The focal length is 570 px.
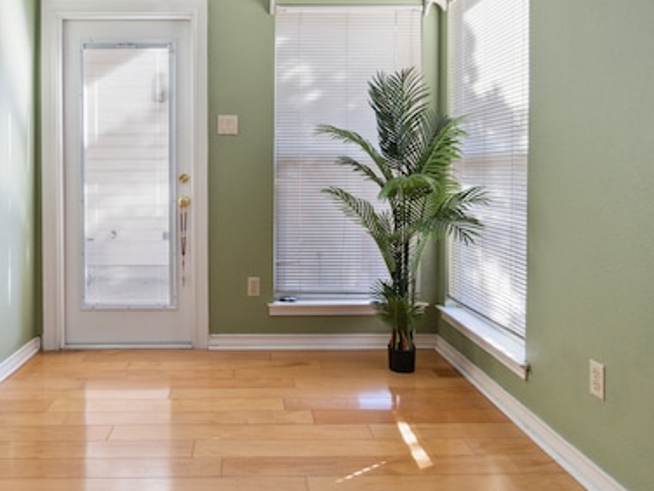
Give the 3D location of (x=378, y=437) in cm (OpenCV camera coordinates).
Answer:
(18, 73, 234)

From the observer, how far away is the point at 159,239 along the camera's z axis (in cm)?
332

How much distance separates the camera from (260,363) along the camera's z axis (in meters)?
3.19

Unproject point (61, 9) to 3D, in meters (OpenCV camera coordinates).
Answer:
(-1.53, -1.36, 3.05)

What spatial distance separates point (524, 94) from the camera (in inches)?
97.0

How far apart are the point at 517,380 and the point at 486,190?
0.86 metres

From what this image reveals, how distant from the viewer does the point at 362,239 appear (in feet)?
11.3

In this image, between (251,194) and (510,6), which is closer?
(510,6)

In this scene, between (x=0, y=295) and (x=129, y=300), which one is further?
(x=129, y=300)

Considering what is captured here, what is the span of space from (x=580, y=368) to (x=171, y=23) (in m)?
2.67

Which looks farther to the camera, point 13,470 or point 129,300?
point 129,300

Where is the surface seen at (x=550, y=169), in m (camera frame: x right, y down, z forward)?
(0.82, -0.29, 2.26)

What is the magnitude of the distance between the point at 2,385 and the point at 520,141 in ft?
8.66

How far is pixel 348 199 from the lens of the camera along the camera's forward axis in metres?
3.04

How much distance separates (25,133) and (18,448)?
1.69 m

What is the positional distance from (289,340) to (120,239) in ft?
3.83

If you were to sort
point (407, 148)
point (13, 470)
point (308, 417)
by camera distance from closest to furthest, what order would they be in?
point (13, 470) < point (308, 417) < point (407, 148)

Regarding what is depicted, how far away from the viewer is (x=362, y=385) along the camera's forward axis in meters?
2.91

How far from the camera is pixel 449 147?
283cm

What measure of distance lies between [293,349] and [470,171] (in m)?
1.42

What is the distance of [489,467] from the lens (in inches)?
85.4

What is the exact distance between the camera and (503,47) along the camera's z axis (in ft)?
8.69

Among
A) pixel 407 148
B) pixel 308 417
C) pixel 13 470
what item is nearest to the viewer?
pixel 13 470
